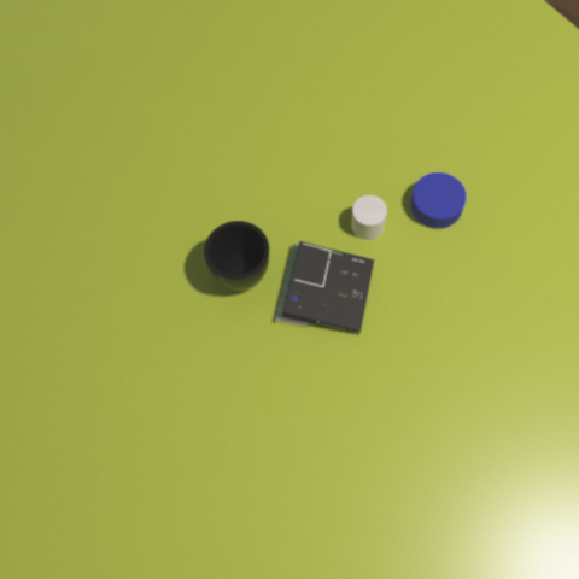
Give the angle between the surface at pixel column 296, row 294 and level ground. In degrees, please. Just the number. 9
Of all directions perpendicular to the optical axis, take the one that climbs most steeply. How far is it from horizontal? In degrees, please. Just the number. 23
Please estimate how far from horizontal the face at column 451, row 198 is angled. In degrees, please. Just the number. 0
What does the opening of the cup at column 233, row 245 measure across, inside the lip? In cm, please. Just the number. 5
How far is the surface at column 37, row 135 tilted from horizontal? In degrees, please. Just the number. 0
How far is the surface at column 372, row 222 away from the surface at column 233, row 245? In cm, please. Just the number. 13
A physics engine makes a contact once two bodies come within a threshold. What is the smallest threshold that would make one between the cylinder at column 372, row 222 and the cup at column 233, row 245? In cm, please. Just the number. 9
